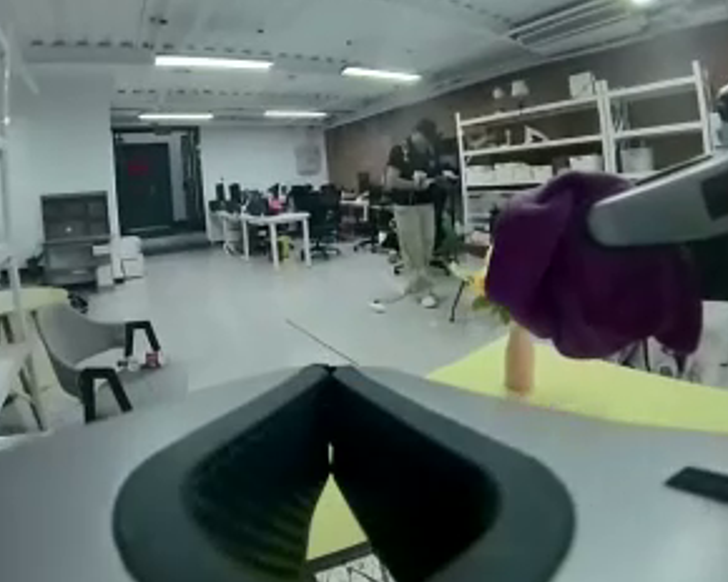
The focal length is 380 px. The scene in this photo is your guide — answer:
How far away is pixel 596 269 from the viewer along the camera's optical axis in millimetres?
185

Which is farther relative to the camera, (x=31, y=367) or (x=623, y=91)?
(x=623, y=91)

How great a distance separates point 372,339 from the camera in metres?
2.936

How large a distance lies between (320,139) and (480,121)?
2532 mm

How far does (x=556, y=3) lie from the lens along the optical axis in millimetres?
3034

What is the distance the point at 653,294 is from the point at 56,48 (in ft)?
15.260

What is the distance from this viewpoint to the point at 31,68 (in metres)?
2.673

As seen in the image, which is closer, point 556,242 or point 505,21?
point 556,242

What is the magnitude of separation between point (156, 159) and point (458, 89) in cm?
460.2

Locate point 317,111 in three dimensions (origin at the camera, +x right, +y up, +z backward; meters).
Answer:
(-0.638, 2.561, -4.969)

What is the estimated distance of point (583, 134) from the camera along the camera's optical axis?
386.8cm

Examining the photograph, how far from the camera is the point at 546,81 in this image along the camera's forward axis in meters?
4.092

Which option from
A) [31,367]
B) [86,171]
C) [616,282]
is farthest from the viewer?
[86,171]

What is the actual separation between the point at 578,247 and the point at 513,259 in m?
0.035

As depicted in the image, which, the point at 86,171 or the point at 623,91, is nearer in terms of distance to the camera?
the point at 623,91

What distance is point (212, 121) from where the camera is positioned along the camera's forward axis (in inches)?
186.03

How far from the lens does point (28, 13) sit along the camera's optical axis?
1.865m

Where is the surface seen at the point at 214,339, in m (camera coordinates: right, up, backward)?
(-1.169, -0.427, -2.938)

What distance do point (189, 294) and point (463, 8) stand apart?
4.288 meters

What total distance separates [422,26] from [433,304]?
2.975m

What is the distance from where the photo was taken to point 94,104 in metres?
3.659

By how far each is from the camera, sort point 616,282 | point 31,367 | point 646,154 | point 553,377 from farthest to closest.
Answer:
point 646,154 → point 31,367 → point 553,377 → point 616,282

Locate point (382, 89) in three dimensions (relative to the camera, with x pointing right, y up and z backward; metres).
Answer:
(0.343, 2.953, -5.055)
